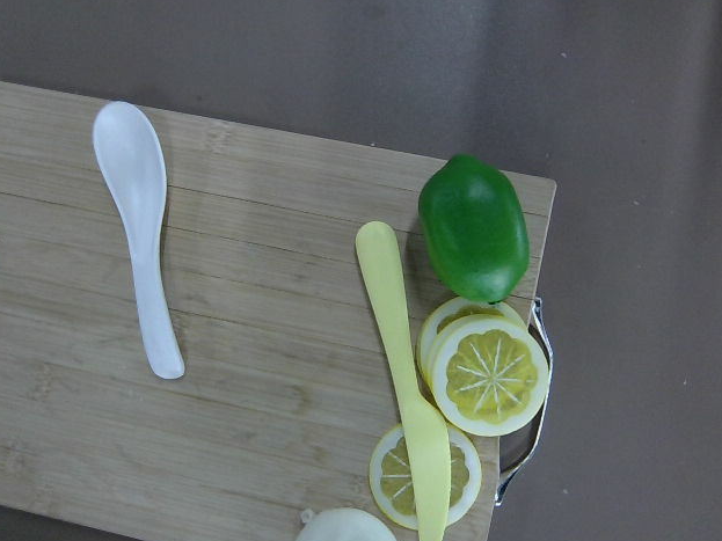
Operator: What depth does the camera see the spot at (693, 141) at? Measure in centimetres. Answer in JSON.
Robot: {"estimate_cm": 29.4}
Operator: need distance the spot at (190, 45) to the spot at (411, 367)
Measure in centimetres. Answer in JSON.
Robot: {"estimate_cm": 22.6}
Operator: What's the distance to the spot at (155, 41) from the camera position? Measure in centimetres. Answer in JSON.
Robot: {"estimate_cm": 31.7}
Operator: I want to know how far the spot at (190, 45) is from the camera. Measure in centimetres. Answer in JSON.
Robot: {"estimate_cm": 31.5}
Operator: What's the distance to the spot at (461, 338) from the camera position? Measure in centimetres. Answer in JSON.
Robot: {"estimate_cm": 27.0}
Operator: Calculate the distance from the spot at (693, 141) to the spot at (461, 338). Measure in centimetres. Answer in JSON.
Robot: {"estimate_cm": 17.1}
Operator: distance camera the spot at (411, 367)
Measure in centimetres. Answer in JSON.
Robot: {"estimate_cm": 28.0}
